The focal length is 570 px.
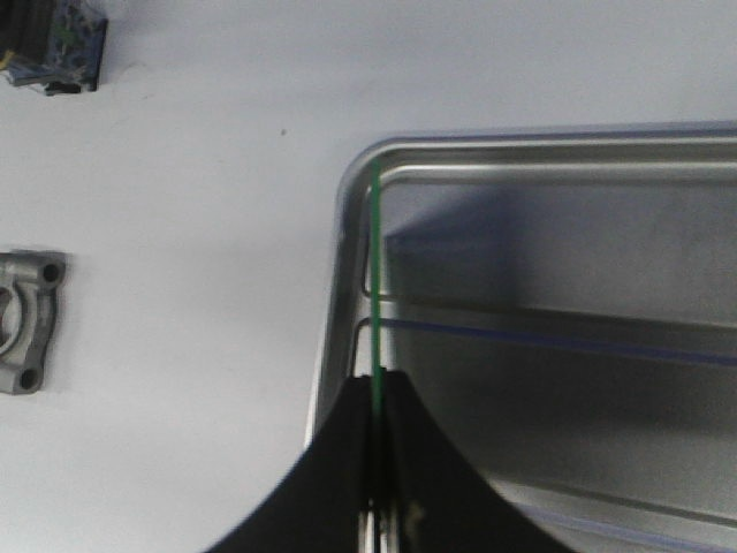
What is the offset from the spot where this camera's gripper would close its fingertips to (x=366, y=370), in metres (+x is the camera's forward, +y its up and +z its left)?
(0.056, -0.001, 0.002)

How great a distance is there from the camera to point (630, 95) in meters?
0.159

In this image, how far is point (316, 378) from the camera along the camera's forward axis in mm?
175

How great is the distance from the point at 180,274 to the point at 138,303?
2.1 centimetres

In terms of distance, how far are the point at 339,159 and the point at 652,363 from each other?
111 millimetres

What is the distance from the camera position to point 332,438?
0.287ft

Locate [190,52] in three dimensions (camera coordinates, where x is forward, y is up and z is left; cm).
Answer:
(22.3, 8.3, 6.8)

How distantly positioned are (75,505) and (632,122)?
0.227 meters

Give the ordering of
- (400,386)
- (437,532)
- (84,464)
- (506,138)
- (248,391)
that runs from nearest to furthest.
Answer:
(437,532) < (400,386) < (506,138) < (248,391) < (84,464)

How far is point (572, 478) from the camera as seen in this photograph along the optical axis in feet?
0.482

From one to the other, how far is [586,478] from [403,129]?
0.114 metres

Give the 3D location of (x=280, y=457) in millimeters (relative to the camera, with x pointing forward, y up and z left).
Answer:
(182, -62, 27)

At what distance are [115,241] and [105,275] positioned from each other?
0.014 m

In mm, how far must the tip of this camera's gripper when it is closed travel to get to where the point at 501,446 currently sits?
54

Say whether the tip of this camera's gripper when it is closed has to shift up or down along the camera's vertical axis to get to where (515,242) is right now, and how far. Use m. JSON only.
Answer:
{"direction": "up", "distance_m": 0.038}

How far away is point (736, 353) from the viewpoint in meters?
0.138

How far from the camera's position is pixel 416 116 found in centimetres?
18.3

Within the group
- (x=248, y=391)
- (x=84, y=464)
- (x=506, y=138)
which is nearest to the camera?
(x=506, y=138)

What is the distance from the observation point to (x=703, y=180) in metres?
0.147

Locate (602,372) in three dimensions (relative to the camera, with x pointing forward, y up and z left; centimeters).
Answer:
(14.8, -2.8, -6.2)

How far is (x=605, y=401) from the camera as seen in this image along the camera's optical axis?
14.7cm

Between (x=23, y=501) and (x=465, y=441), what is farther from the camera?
(x=23, y=501)

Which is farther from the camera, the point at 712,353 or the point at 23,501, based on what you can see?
the point at 23,501

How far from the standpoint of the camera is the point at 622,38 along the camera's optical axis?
0.162 meters

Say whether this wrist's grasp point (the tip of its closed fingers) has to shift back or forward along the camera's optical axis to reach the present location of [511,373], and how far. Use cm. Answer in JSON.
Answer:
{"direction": "forward", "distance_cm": 4.0}

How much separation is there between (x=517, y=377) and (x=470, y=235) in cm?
4.2

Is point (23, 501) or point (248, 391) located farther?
point (23, 501)
